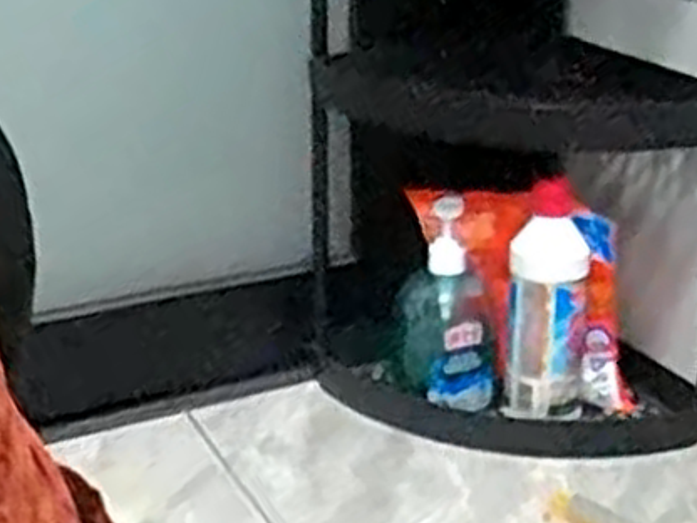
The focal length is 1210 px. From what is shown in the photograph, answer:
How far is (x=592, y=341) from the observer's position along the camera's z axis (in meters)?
1.020

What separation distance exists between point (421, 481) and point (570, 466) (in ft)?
0.390

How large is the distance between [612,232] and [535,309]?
11.5 cm

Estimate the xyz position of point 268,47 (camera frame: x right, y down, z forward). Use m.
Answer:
(-0.065, -0.176, 0.995)

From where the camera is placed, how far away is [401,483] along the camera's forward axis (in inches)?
37.34

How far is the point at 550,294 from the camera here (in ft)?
3.054

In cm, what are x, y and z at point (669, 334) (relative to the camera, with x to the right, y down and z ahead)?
(27.1, 6.2, 100.9)

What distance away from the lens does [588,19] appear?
1.023 m

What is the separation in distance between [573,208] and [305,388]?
28.9 cm

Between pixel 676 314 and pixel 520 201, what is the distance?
160 mm

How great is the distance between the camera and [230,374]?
1130 mm

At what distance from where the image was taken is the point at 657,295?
3.324 feet

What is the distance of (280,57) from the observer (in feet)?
3.261

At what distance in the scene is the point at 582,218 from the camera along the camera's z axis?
0.972 meters

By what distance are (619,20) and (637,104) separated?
0.073 metres

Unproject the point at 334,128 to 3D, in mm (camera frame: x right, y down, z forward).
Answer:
(-12, -113, 1027)

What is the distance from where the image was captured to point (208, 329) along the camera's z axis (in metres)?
1.133

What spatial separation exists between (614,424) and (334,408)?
0.783ft
